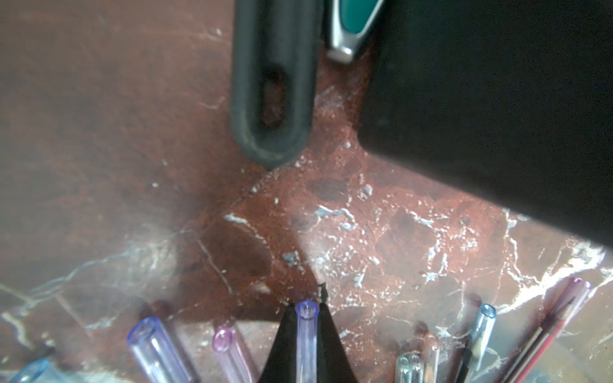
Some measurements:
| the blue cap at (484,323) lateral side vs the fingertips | Right. |
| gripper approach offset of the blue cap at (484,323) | 2.6 cm. |
